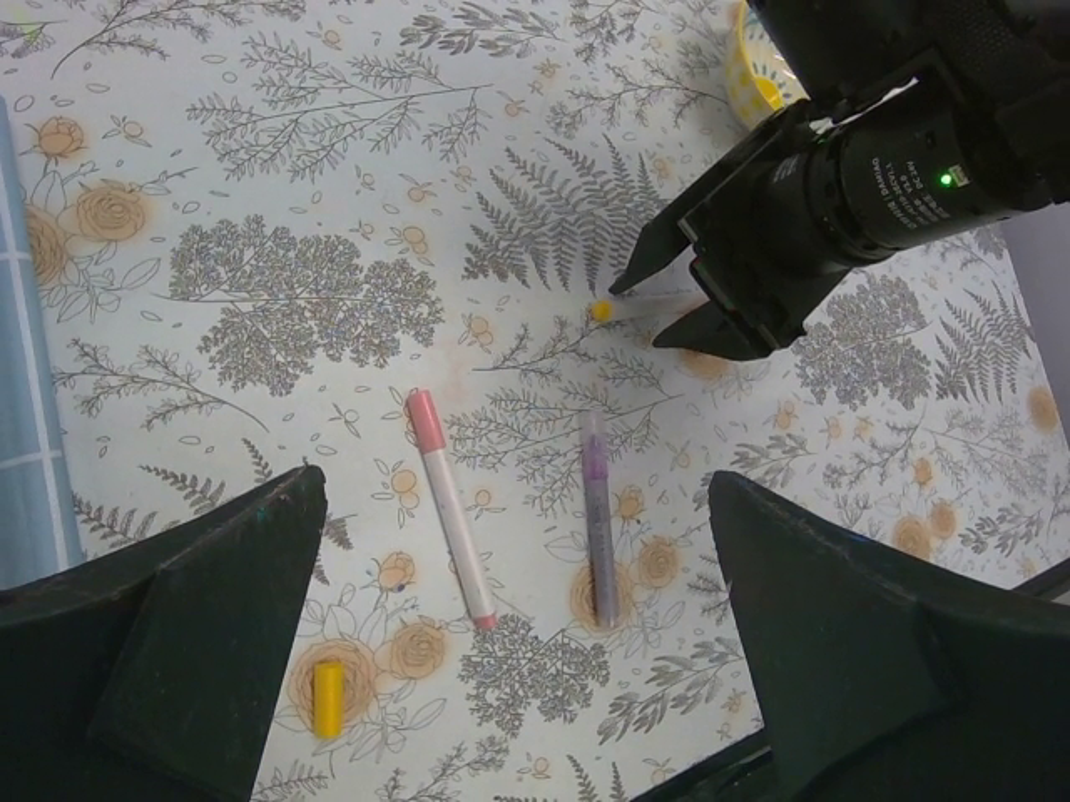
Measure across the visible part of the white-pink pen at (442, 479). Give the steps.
Real size ≈ 12.2 cm
Endpoints: (416, 391), (487, 626)
Size in pixels = √((487 - 416)² + (626 - 391)²) = 245 px
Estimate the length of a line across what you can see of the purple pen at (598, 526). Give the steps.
Real size ≈ 12.1 cm
Endpoints: (591, 411), (606, 628)
Size in pixels = √((606 - 591)² + (628 - 411)²) = 218 px
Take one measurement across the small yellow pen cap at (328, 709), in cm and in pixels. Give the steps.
Real size ≈ 3.2 cm
Endpoints: (328, 662), (328, 737)
Size in pixels = 737 - 662 = 75 px
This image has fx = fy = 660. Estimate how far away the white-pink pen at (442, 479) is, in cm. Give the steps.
Depth = focal length × real size / size in pixels = 660 × 12.2 / 245 = 32.9 cm
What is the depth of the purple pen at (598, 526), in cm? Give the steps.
Depth = focal length × real size / size in pixels = 660 × 12.1 / 218 = 36.6 cm
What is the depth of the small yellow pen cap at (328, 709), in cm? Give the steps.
Depth = focal length × real size / size in pixels = 660 × 3.2 / 75 = 28.2 cm
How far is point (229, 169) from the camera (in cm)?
32.1
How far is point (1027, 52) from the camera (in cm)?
18.8
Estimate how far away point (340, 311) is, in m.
0.331
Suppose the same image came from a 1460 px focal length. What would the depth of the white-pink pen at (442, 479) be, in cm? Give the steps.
Depth = focal length × real size / size in pixels = 1460 × 12.2 / 245 = 72.7 cm
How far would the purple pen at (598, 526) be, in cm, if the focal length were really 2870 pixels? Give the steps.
Depth = focal length × real size / size in pixels = 2870 × 12.1 / 218 = 159.3 cm
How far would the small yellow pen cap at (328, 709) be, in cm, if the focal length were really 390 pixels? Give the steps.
Depth = focal length × real size / size in pixels = 390 × 3.2 / 75 = 16.6 cm
